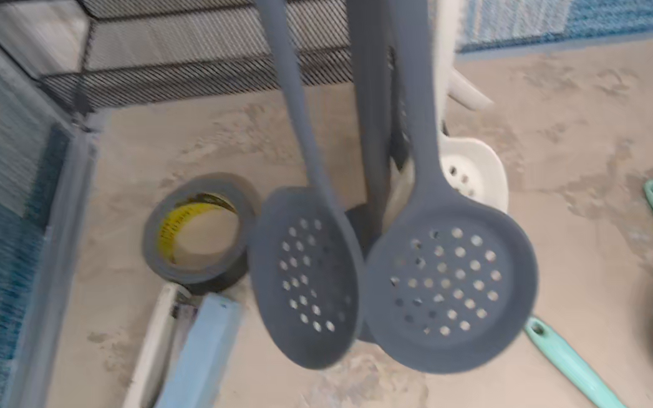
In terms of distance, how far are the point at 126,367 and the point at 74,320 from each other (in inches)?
3.02

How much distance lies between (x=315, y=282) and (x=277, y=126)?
296mm

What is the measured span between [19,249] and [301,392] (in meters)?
0.36

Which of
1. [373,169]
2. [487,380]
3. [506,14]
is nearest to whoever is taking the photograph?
[373,169]

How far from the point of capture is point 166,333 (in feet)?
1.22

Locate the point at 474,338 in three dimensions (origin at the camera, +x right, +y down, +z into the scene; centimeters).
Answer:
(9.0, 7.7, 23.8)

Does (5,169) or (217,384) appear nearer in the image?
(217,384)

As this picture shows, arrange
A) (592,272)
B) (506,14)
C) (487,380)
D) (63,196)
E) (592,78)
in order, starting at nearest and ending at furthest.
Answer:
(487,380) → (592,272) → (592,78) → (506,14) → (63,196)

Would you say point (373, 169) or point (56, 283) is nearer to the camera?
point (373, 169)

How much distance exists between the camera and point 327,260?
24.4cm

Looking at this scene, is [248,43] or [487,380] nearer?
[487,380]

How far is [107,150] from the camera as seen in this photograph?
545 millimetres

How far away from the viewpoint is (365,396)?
348 millimetres

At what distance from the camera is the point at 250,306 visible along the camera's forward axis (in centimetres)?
40.9

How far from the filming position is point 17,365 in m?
0.47

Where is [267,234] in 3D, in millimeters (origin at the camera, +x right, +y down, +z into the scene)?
(-35, 19, 267)

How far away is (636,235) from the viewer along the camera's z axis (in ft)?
1.23

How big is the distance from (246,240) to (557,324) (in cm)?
29.7

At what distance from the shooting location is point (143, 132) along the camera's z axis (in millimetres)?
550

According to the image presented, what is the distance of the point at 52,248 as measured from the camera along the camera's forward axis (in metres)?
0.54

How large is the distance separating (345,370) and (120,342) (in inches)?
8.42

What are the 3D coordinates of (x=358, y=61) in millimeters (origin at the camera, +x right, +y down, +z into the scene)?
(16, -61, 201)

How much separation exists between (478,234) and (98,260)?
0.40m
